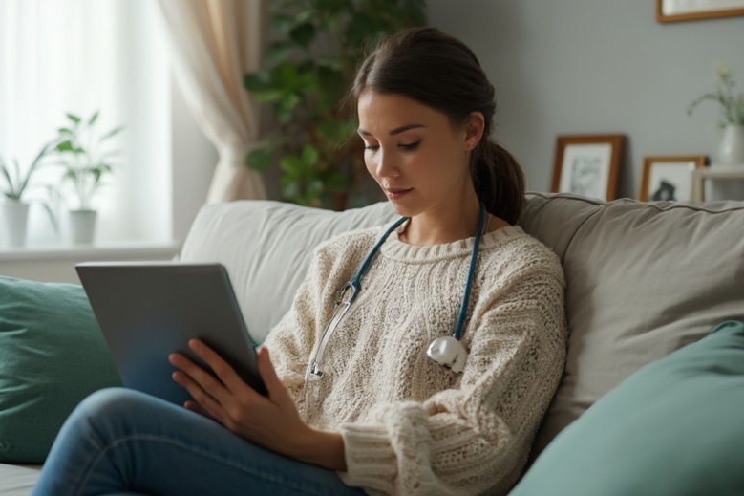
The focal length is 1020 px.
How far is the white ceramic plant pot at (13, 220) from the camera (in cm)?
350.8
